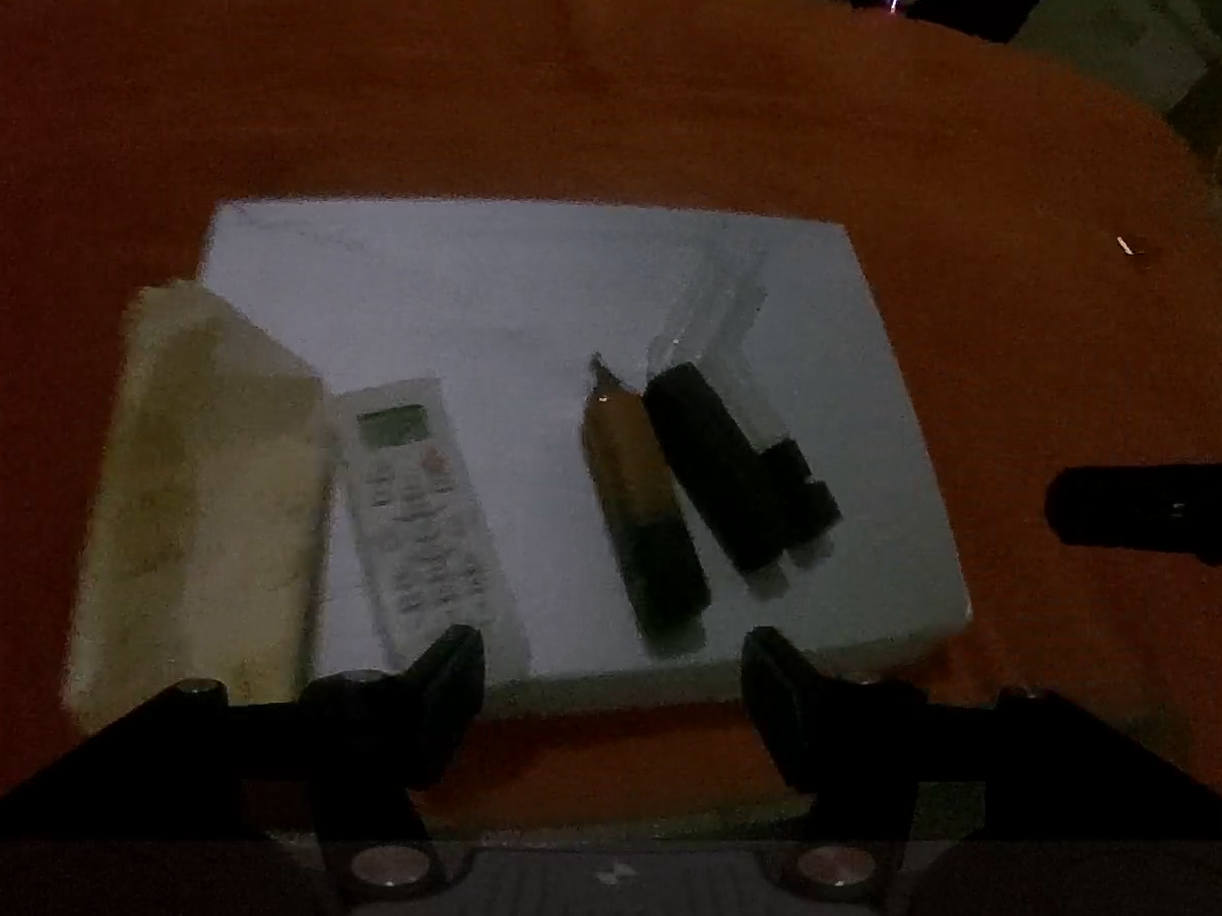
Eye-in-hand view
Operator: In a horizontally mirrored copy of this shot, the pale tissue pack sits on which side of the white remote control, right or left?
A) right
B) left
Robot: A
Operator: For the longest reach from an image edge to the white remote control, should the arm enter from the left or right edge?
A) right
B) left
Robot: A
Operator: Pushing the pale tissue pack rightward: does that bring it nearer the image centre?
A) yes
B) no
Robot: A
